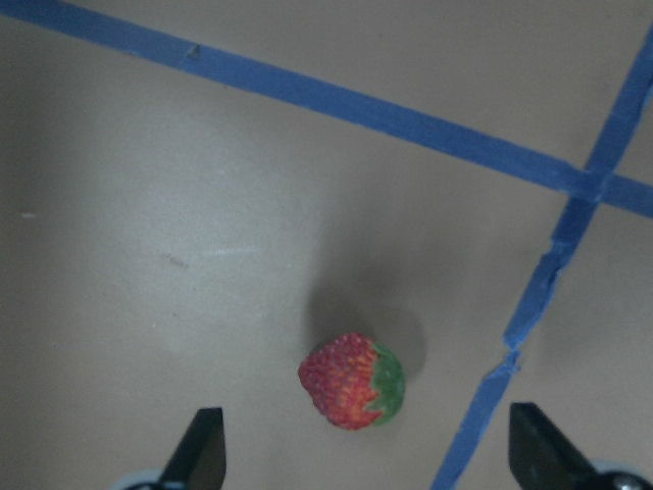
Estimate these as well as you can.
**Question:** Estimate the distance between the fingertips and the red strawberry. Round it. Write numbers in words.
**Answer:** two centimetres

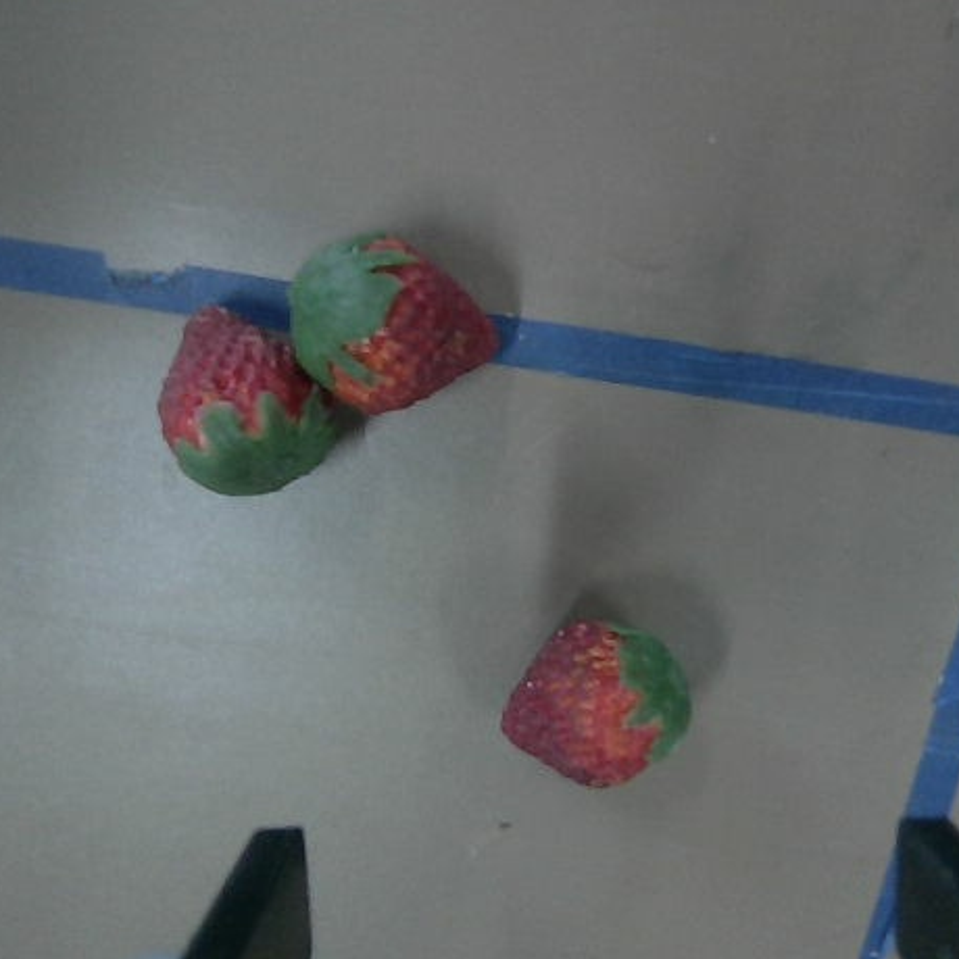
**Question:** Estimate the distance between the fingertips and the red strawberry at 599,703. Round it. Write numbers in words.
**Answer:** three centimetres

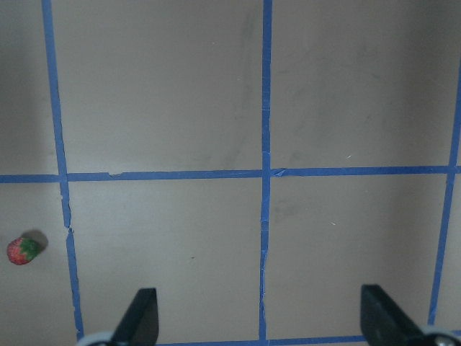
**Question:** Estimate the distance between the fingertips and the red strawberry. Round it. Write numbers in words.
**Answer:** thirty-four centimetres

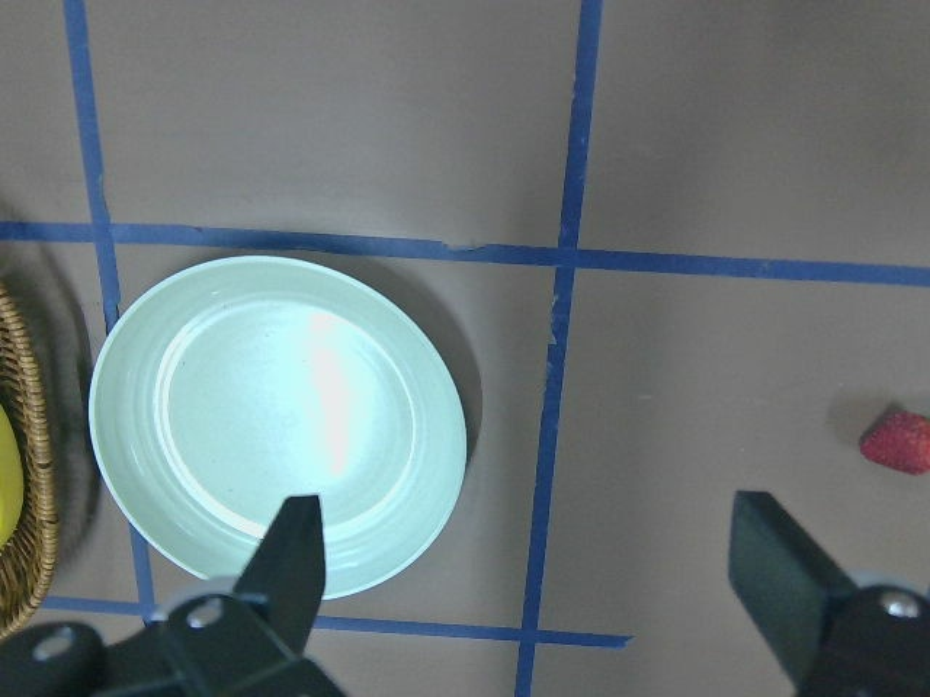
**Question:** Estimate the distance between the fingertips and the plate at 259,381. Round it. Write numbers in words.
**Answer:** twenty-four centimetres

